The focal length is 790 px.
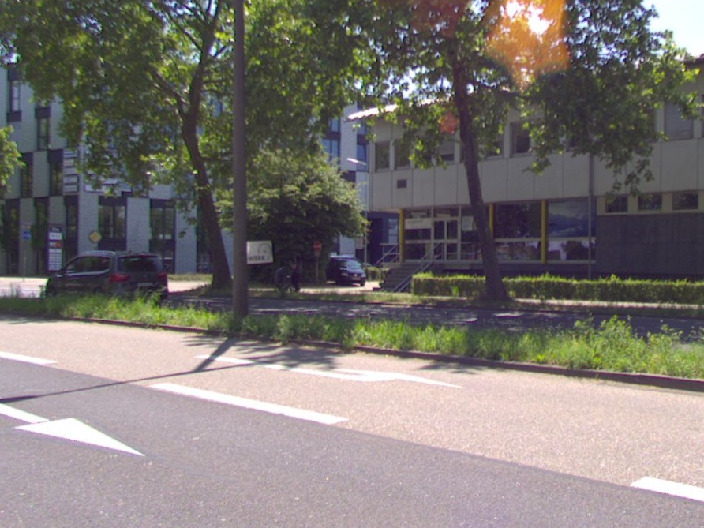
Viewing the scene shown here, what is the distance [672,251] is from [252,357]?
21607 mm

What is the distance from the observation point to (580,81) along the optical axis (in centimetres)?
1922

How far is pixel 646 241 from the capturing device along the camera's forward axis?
29.5 metres

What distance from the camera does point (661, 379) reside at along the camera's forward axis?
8513 mm

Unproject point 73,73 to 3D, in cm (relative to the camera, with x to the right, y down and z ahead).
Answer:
(-1028, -693, 3084)

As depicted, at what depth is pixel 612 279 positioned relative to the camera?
25.2 m

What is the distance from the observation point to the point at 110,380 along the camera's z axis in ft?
32.5

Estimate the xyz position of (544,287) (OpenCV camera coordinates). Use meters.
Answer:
(6.82, 0.81, 27.13)

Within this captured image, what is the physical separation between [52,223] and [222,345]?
58521 millimetres

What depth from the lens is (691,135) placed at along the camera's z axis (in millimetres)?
27647

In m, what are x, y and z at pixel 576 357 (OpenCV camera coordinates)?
(2.80, 1.13, 9.54)

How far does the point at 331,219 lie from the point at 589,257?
16576mm

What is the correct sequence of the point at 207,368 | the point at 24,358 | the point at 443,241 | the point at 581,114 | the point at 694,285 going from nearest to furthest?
the point at 207,368, the point at 24,358, the point at 581,114, the point at 694,285, the point at 443,241

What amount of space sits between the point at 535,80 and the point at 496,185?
52.5ft

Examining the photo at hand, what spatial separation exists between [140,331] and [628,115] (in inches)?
550

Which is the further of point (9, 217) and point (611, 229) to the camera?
point (9, 217)

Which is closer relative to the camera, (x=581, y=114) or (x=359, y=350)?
(x=359, y=350)

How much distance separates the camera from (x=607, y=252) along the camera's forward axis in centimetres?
3098

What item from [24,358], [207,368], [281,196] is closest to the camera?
[207,368]

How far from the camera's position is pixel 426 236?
40003 millimetres

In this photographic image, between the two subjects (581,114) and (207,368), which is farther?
(581,114)

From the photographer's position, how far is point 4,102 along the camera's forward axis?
7255 centimetres

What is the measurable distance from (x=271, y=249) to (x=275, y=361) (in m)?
34.2
